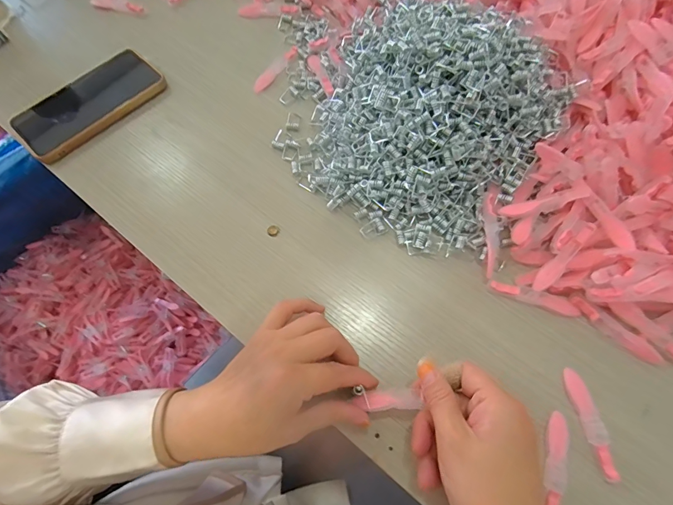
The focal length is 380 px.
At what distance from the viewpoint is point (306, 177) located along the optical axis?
0.381 m

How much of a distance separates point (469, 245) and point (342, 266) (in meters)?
0.119

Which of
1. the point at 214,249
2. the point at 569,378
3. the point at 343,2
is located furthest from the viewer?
the point at 343,2

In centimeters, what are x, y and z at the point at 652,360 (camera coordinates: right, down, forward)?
(25.9, 8.9, 31.4)

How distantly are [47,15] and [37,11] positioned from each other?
12 mm

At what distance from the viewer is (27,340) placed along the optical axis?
79.9 centimetres

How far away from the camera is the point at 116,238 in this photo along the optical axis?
3.009ft

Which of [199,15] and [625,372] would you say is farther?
[199,15]

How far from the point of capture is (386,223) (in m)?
0.360

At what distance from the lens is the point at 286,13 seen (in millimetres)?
479

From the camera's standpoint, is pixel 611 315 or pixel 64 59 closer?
pixel 611 315

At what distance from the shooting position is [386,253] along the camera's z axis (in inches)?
13.92

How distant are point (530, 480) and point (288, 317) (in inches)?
7.47

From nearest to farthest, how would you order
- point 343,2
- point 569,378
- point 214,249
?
point 569,378
point 214,249
point 343,2

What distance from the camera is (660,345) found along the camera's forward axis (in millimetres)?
308

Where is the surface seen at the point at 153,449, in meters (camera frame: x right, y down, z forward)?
(-0.126, 0.136, 0.258)

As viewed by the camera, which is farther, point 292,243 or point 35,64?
point 35,64

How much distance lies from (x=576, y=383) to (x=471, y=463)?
13.9 cm

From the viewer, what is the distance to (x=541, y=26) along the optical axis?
0.418 meters

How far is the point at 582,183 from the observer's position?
1.130ft

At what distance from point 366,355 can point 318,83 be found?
0.989 ft

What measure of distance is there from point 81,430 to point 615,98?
55.6 centimetres

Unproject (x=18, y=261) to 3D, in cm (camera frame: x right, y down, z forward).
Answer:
(-76.9, 2.2, 90.1)
